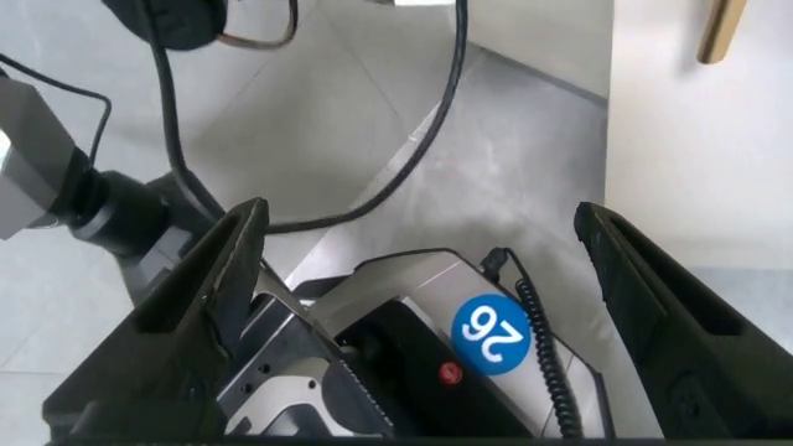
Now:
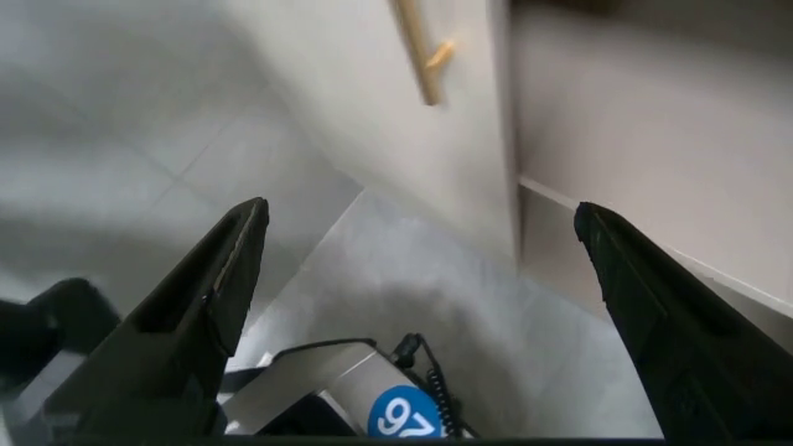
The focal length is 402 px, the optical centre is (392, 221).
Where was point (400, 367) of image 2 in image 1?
[487, 277]
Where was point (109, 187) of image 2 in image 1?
[205, 95]
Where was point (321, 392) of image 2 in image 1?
[404, 298]
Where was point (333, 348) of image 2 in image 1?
[417, 257]
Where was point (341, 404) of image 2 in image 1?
[424, 310]
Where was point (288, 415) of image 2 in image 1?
[370, 319]
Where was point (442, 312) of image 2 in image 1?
[527, 242]
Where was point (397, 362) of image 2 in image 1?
[483, 272]
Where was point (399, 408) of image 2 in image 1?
[485, 315]
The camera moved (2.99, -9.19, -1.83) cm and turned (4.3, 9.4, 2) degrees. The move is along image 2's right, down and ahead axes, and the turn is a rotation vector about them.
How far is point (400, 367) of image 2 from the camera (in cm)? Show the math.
Same point in image 1: (487, 277)
Lens distortion: small
Without the rotation = (487, 277) rotated by (-4.3, -9.4, -2) degrees = (423, 304)
Shift in y = 304 - 367 = -63 px
Pixels from centre = 304 - 221 = 83 px
Depth = (focal length · move down - pixels from centre · move ahead) / shift = (402 · (-9.19) - 83 · (-1.83)) / (-63) = (-3694.38 - (-151.89)) / (-63) = -3542.49 / (-63) = 56.2 cm
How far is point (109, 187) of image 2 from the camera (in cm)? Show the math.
Same point in image 1: (205, 95)
Lens distortion: small
Without the rotation = (205, 95) rotated by (-4.3, -9.4, -2) degrees = (118, 125)
Shift in y = 125 - 187 = -62 px
Pixels from centre = 125 - 221 = -96 px
Depth = (focal length · move down - pixels from centre · move ahead) / shift = (402 · (-9.19) - (-96) · (-1.83)) / (-62) = (-3694.38 - 175.68) / (-62) = -3870.06 / (-62) = 62.4 cm
